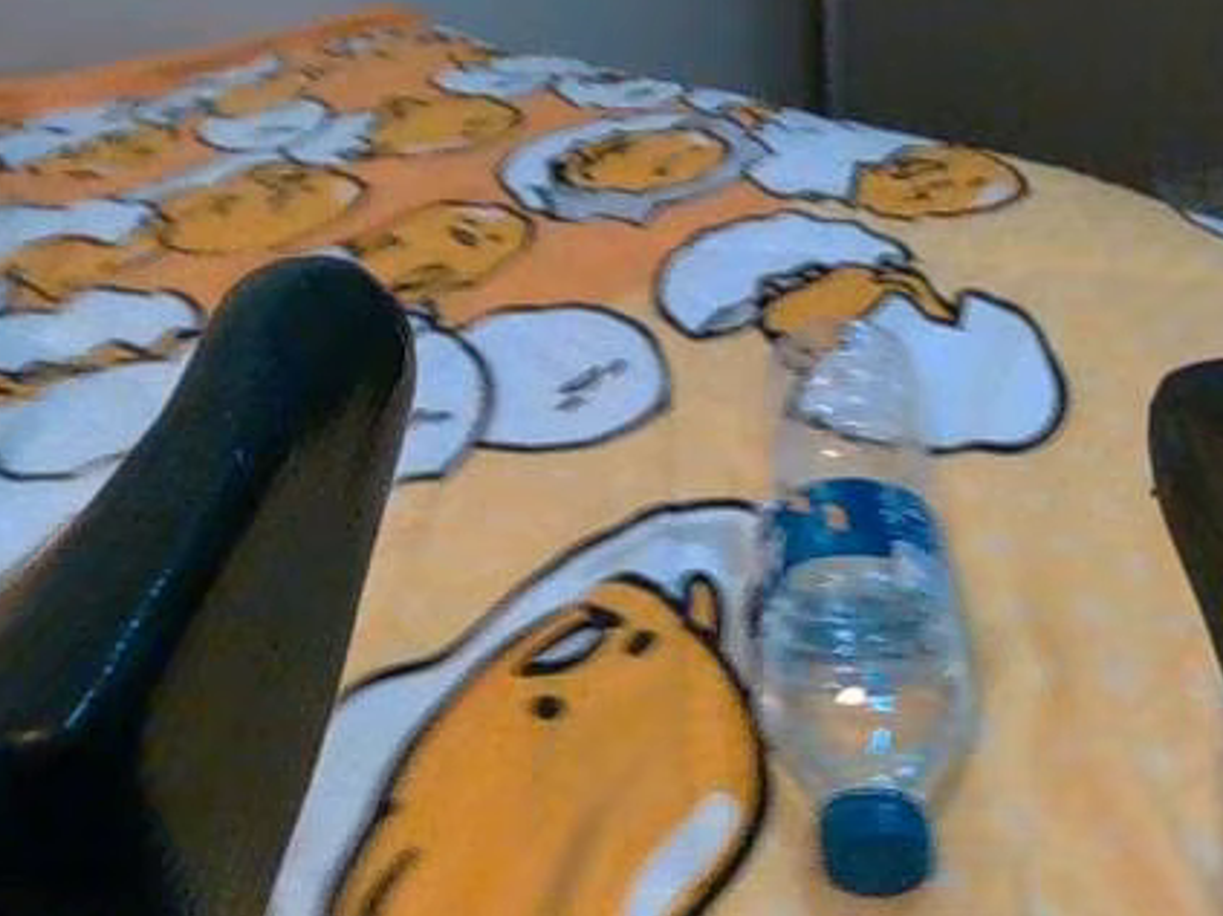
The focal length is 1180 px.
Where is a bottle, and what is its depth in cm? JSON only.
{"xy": [865, 689], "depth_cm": 32.9}
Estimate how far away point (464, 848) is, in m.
0.311
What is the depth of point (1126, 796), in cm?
31.7
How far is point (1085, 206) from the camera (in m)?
0.657
